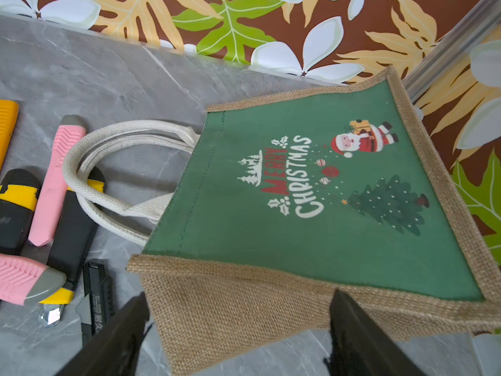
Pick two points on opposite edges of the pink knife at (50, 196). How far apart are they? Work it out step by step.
True size ≈ 16.5 cm
Edge pixels: (35, 246), (76, 115)
Size in the image = √((76 - 35)² + (246 - 115)²) = 137 px
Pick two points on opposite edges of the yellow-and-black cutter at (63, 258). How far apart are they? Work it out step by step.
True size ≈ 3.5 cm
Edge pixels: (49, 254), (83, 264)
Size in the image = √((83 - 49)² + (264 - 254)²) = 35 px
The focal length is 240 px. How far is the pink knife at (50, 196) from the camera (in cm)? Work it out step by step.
Depth = focal length × true size / size in the image = 240 × 16.5 / 137 = 28.9 cm
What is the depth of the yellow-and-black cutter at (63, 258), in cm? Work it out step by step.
Depth = focal length × true size / size in the image = 240 × 3.5 / 35 = 24.0 cm
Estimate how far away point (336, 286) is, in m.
0.17
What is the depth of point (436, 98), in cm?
46.7
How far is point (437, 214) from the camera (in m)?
0.19
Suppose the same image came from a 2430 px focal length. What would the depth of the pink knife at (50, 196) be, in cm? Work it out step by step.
Depth = focal length × true size / size in the image = 2430 × 16.5 / 137 = 292.7 cm
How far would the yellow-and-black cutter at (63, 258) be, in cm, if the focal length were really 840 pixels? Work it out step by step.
Depth = focal length × true size / size in the image = 840 × 3.5 / 35 = 84.0 cm
